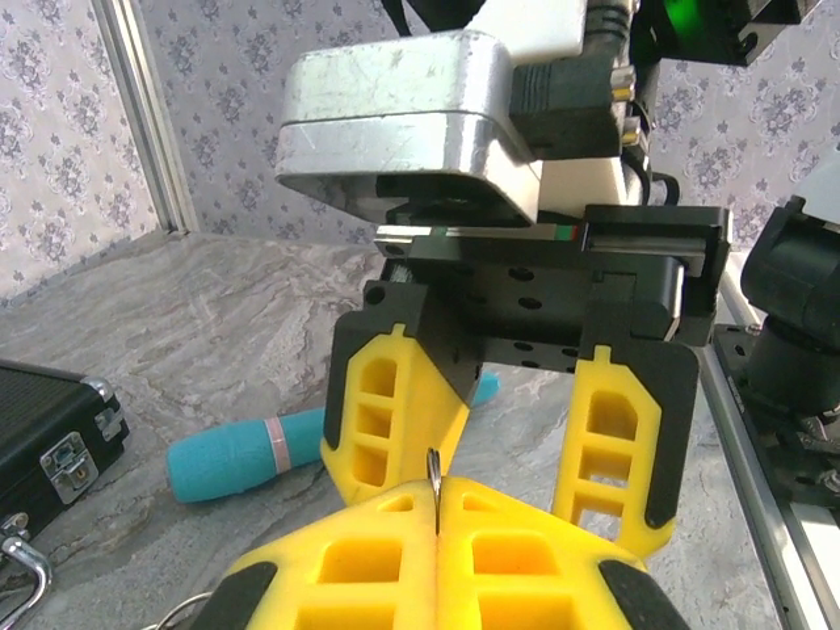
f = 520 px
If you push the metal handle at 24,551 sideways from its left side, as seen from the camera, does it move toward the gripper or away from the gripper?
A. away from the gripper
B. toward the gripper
B
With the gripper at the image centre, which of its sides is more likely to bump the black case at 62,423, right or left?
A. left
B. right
A
